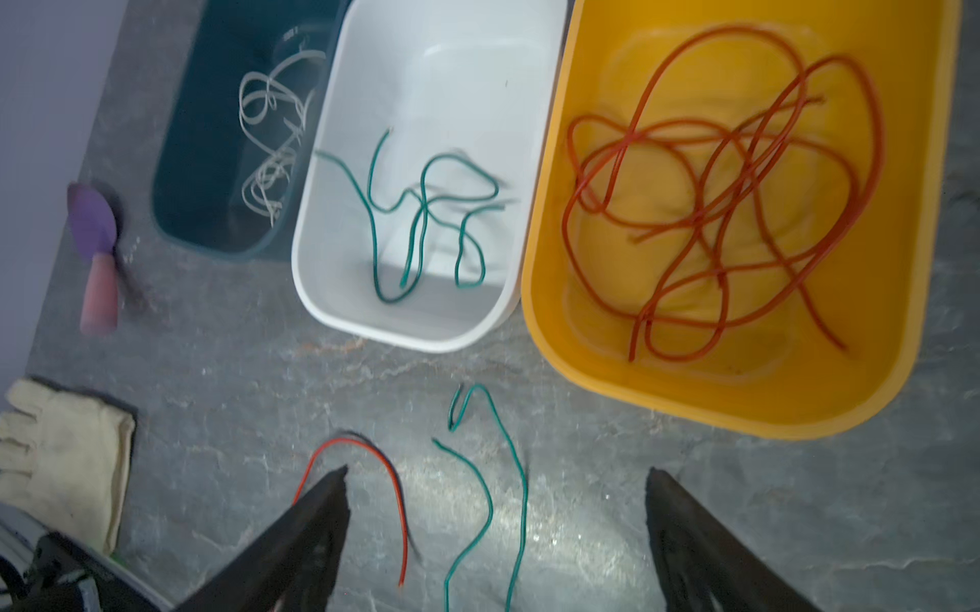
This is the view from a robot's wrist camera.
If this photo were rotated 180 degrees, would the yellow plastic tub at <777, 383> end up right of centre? no
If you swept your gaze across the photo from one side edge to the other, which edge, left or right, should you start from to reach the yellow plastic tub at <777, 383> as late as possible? left
